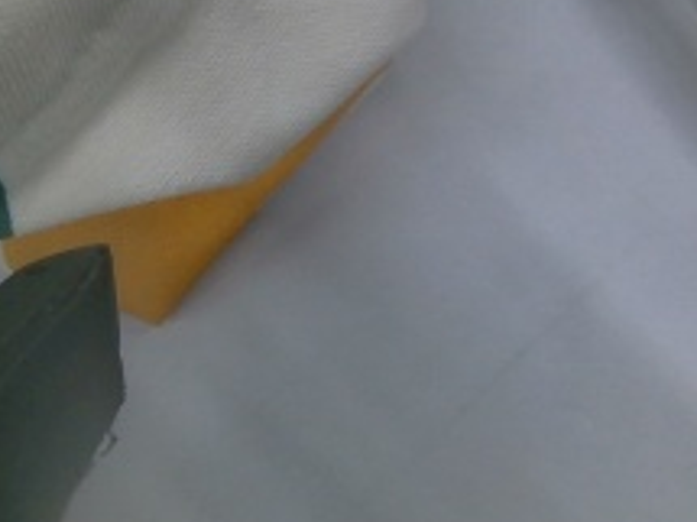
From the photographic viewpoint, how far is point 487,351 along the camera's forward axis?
17.5cm

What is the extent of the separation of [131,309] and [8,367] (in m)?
0.11

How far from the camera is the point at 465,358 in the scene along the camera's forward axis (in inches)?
6.91

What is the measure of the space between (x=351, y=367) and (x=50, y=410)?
10.9 centimetres

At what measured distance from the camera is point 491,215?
0.17m

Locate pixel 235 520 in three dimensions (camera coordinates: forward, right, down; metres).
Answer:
(0.192, -0.030, 0.069)

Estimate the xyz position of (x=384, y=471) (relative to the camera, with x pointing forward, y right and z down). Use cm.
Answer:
(18.4, 0.9, 5.4)

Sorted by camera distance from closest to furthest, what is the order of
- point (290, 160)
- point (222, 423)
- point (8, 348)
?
point (8, 348) → point (290, 160) → point (222, 423)

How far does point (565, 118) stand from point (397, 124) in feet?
0.13

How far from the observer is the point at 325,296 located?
0.18 metres

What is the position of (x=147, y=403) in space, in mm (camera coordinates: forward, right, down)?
(188, -53, 38)

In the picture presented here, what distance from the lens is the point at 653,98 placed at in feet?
0.52

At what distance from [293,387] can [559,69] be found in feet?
0.33

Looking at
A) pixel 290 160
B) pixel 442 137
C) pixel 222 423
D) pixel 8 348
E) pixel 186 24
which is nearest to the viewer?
pixel 8 348

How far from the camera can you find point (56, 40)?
8.5 centimetres

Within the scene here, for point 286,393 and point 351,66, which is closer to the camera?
point 351,66

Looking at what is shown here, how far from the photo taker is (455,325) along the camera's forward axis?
17.4 cm

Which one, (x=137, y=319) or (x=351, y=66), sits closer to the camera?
(x=351, y=66)

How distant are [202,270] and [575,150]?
0.301ft

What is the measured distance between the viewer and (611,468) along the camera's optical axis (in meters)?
0.18

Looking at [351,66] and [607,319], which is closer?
[351,66]

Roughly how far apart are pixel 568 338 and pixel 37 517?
130mm

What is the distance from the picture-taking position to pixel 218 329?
7.17 inches
